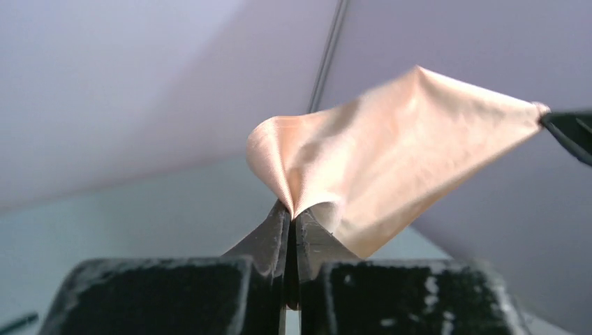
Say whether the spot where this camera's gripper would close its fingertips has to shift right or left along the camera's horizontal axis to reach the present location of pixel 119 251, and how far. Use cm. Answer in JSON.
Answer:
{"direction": "left", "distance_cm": 38.1}

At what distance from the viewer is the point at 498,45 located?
2.367 feet

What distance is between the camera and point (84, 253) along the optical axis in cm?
61.3

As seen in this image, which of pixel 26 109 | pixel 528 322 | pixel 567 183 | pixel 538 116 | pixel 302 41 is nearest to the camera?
pixel 538 116

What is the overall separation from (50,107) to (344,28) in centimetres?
84.2

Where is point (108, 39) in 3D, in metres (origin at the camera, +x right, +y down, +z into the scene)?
(-0.384, -0.263, 0.603)

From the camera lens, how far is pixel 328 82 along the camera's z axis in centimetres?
109.9

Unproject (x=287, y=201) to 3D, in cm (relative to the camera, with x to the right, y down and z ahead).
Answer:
(-0.4, 1.4, 12.6)

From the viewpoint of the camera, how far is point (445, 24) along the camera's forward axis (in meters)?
0.790

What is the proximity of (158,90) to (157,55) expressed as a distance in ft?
0.275

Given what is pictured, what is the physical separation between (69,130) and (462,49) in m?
0.962

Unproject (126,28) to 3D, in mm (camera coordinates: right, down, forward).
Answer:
(-355, -291, 615)

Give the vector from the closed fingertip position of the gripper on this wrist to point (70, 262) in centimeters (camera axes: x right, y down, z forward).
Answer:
(-45.1, 16.9, 44.2)

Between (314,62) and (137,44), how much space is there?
58.4 centimetres

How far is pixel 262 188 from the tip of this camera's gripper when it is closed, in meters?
0.789

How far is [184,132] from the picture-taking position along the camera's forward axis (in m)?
0.847

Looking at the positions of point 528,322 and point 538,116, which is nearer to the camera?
point 538,116

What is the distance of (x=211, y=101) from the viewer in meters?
0.850

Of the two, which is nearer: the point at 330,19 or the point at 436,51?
the point at 436,51

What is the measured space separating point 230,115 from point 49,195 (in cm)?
49.1

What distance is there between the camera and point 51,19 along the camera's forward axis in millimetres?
531

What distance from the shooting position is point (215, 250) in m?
0.700

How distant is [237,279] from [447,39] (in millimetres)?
935

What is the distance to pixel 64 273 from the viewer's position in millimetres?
572

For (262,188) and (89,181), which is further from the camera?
(262,188)

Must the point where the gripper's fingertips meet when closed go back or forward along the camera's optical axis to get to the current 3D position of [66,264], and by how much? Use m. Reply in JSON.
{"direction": "forward", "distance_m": 0.437}

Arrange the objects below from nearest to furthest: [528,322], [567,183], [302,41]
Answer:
[567,183] < [528,322] < [302,41]
